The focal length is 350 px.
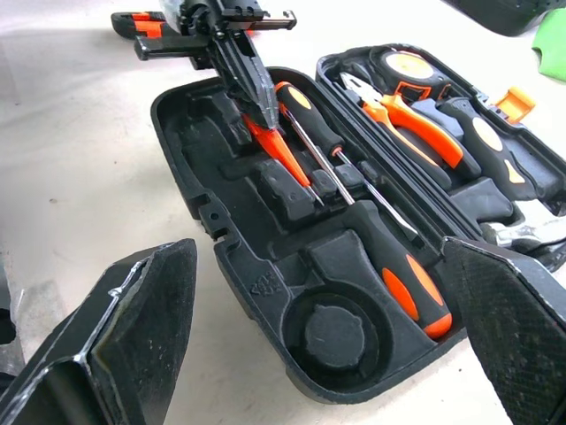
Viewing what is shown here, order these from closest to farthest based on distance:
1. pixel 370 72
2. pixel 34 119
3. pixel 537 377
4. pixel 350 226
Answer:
pixel 537 377
pixel 350 226
pixel 34 119
pixel 370 72

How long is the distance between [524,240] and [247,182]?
19.6cm

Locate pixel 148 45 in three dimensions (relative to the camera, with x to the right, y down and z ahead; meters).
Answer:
(-0.081, -0.104, 0.214)

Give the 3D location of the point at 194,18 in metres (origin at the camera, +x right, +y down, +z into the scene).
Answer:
(-0.055, -0.129, 0.227)

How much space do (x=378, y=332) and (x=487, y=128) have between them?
0.662 ft

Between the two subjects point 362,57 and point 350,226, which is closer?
point 350,226

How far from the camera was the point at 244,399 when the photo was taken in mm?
177

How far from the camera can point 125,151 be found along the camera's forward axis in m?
0.255

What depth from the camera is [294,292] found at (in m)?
0.193

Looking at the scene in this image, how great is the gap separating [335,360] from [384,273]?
5.9cm

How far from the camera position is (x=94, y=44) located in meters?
0.321

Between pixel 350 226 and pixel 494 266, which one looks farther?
pixel 350 226

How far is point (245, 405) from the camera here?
0.575ft

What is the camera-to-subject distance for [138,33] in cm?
32.7

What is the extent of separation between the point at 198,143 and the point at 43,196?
10.7 centimetres

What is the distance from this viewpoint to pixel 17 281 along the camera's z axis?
19.4 cm

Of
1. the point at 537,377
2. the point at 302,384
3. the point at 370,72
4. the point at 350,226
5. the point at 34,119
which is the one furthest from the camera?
the point at 370,72

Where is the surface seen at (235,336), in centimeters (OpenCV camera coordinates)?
(-2.3, 6.8, 19.3)

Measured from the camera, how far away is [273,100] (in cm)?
23.6

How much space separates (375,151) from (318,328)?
13.6 cm

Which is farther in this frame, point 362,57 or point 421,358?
point 362,57

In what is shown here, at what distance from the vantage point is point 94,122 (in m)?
0.267

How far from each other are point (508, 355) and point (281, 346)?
109 mm
